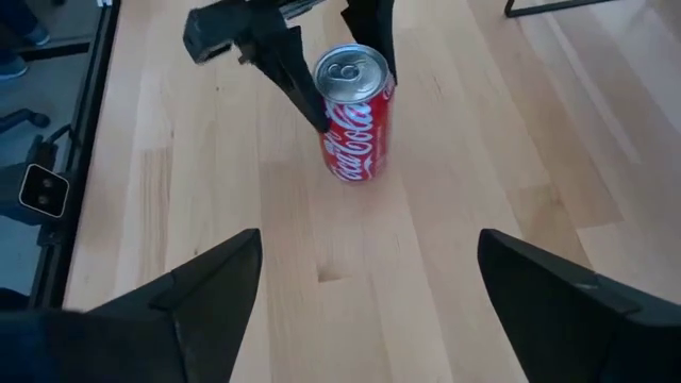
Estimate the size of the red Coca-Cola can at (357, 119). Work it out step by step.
True span ≈ 11.9 cm
Opposite edges: (350, 44), (364, 180)
Span in the image = √((364 - 350)² + (180 - 44)²) = 137 px
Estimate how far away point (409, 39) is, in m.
0.425
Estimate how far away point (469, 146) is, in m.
0.355
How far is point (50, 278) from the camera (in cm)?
32.1
